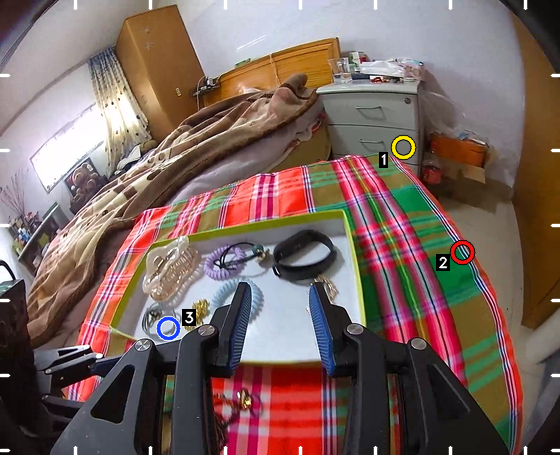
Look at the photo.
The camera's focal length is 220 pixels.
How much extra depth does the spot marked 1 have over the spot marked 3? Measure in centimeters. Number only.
46.0
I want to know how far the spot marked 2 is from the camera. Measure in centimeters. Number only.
16.4
